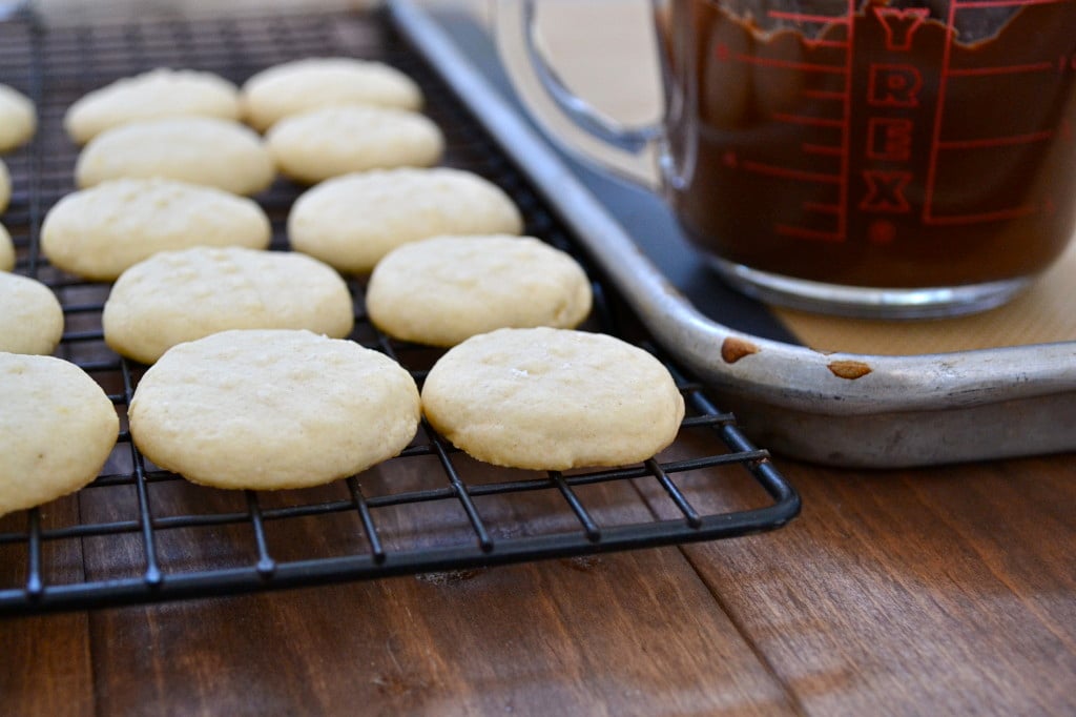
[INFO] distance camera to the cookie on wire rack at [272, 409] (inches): 13.5
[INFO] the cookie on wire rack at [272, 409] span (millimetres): 54
